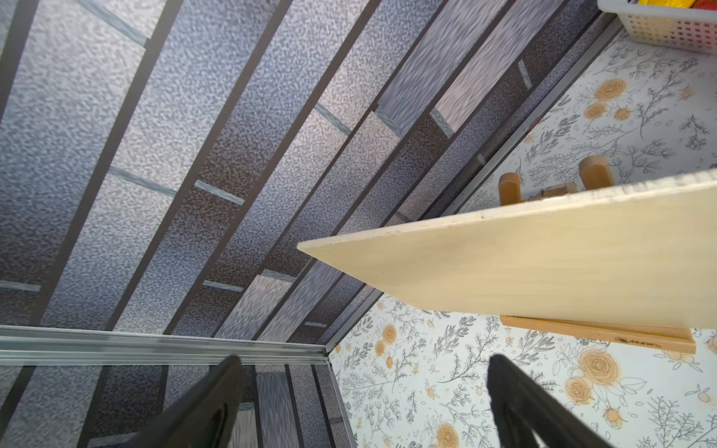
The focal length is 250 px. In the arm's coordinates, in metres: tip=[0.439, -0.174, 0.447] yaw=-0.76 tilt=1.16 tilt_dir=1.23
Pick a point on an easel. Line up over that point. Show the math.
Easel: at (653, 339)
Spot straight below the gripper: (563, 375)
Error right in the picture ≈ 0.105 m
Error up in the picture ≈ 0.032 m
Picture right, in the arm's axes = (cos(yaw), sin(yaw)) = (cos(-0.76), sin(-0.76)) = (0.725, -0.689)
Picture up, in the arm's axes = (-sin(yaw), cos(yaw)) = (0.689, 0.725)
Move = error right × picture right + error up × picture up = 0.105 × (0.725, -0.689) + 0.032 × (0.689, 0.725) = (0.098, -0.049) m
Target = tip + move = (0.439, -0.174) + (0.098, -0.049) = (0.537, -0.223) m
Length of the move = √(0.098² + (-0.049)²) = 0.110 m
Lined up already (within 0.02 m)? 0.110 ≥ 0.02, so no
